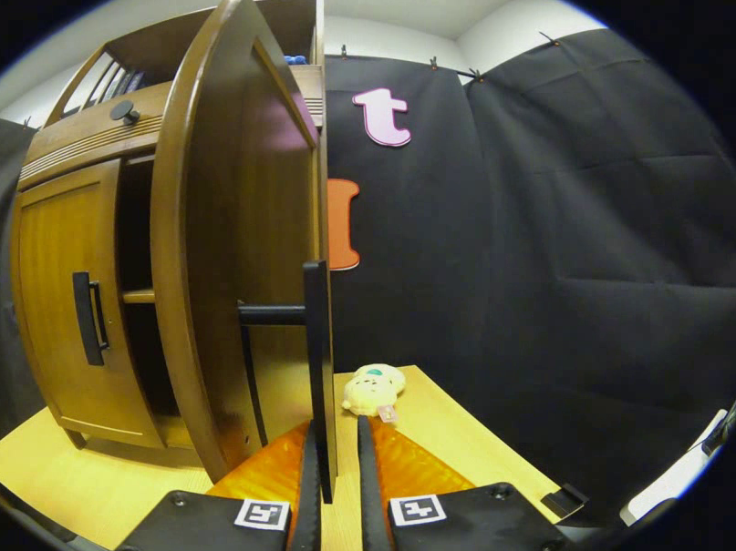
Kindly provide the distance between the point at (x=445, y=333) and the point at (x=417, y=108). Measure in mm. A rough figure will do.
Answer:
1017
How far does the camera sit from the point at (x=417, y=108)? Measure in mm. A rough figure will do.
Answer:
1001
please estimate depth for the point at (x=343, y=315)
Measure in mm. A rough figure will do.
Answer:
955
